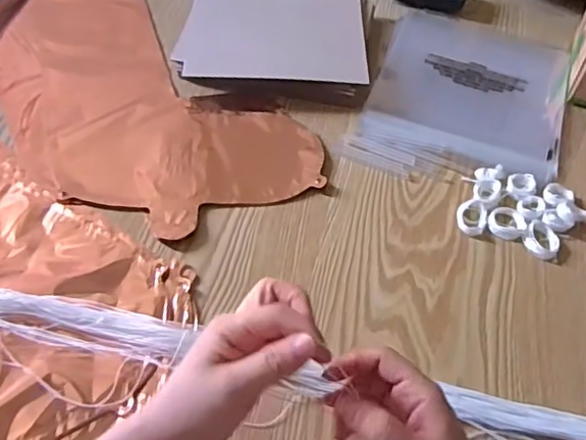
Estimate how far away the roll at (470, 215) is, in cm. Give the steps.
Endpoints: (471, 199), (471, 236)
Real size ≈ 3.5 cm
Size in the image = 236 - 199 = 37 px
Focal length ≈ 610 px
Distance = focal length * real size / size in the image = 610 * 3.5 / 37 = 57.7 cm
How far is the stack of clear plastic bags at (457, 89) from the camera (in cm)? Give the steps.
Endpoints: (363, 104), (562, 128)
Real size ≈ 22.1 cm
Size in the image = sqrt((562 - 363)^2 + (128 - 104)^2) = 200 px
Distance = focal length * real size / size in the image = 610 * 22.1 / 200 = 67.4 cm
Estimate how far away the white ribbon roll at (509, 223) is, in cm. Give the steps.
Endpoints: (487, 224), (527, 224)
Real size ≈ 3.7 cm
Size in the image = 527 - 487 = 40 px
Distance = focal length * real size / size in the image = 610 * 3.7 / 40 = 56.4 cm
